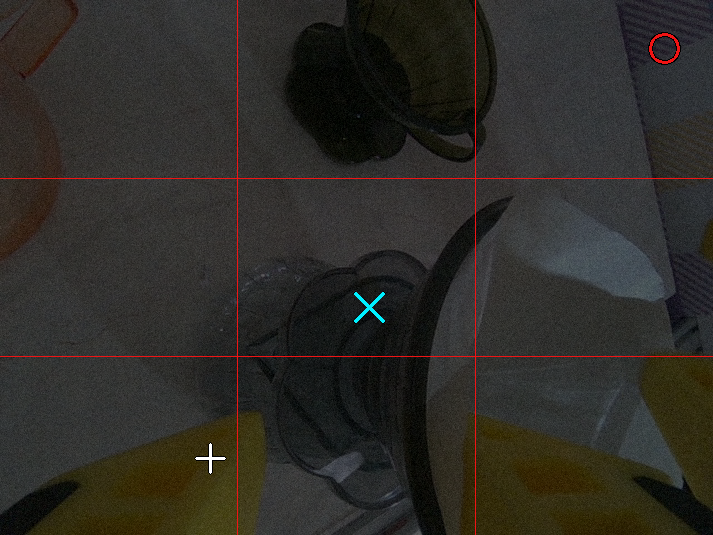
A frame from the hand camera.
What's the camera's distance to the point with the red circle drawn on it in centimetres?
About 57.0 cm from the camera.
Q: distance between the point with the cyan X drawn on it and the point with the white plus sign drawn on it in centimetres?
Somewhere around 10.1 cm.
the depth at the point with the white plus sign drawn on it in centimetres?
Approximately 6.9 cm.
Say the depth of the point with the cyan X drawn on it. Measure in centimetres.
Approximately 16.4 cm.
